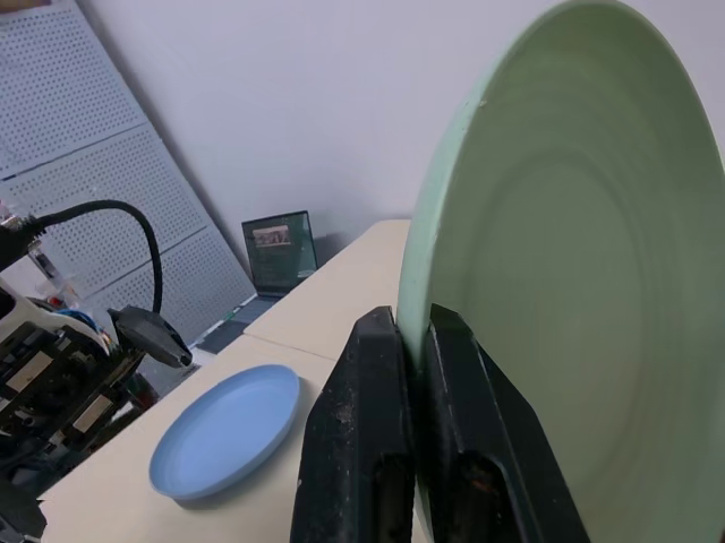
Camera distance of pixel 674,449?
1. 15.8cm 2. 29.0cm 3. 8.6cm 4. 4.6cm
1
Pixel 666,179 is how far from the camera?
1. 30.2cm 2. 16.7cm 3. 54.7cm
2
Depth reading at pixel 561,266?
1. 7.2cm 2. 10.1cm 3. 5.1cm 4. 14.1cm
4
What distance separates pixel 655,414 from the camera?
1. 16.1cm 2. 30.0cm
1
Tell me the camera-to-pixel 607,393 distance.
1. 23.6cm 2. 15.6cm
2
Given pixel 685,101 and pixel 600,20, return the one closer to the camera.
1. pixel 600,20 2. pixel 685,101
1
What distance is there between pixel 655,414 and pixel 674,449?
1.3cm
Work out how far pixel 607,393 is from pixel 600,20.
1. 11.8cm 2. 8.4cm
1
